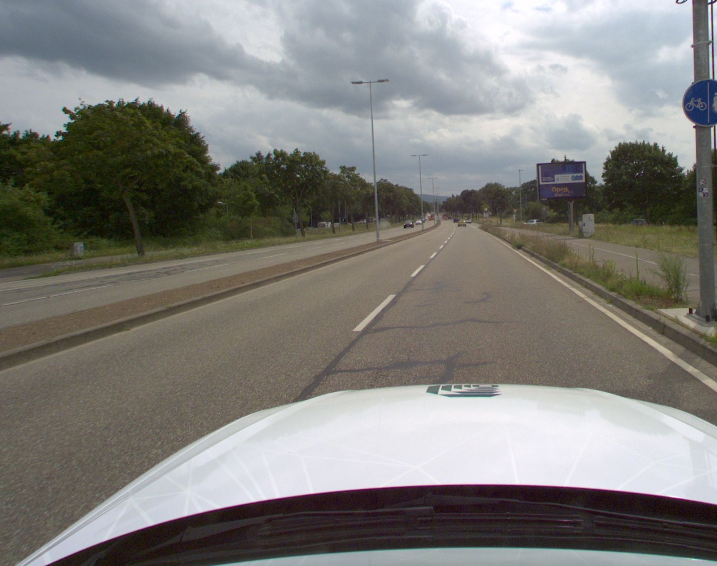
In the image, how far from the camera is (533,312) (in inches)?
268

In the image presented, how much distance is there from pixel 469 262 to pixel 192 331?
32.8ft

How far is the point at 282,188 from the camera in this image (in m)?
49.9

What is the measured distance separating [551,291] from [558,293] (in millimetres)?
356

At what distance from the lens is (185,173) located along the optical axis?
39.1 metres

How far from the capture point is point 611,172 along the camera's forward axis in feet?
173

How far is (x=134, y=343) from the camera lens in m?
6.56

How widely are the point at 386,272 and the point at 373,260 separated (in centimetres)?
396

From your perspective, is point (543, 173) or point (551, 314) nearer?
point (551, 314)

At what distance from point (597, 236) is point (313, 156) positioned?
115ft

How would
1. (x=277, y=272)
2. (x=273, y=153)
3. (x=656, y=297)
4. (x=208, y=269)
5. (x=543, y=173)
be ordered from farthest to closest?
1. (x=273, y=153)
2. (x=543, y=173)
3. (x=208, y=269)
4. (x=277, y=272)
5. (x=656, y=297)

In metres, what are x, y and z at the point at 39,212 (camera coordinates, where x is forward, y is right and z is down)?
(33.33, -19.78, -4.82)

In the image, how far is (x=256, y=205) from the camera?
4838 centimetres

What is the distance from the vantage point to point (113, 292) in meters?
12.2

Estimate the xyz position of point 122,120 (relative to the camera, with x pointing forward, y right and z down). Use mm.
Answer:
(26525, -12423, -8920)

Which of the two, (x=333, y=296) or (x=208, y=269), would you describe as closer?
(x=333, y=296)

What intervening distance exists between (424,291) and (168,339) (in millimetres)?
4637

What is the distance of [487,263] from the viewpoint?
1436 cm

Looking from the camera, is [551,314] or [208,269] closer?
[551,314]

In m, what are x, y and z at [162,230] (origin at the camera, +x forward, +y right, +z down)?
(41.53, -15.81, -4.66)

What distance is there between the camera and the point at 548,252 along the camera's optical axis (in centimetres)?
1380

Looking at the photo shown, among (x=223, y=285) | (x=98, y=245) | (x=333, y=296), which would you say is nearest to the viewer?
(x=333, y=296)

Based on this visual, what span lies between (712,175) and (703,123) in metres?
55.3
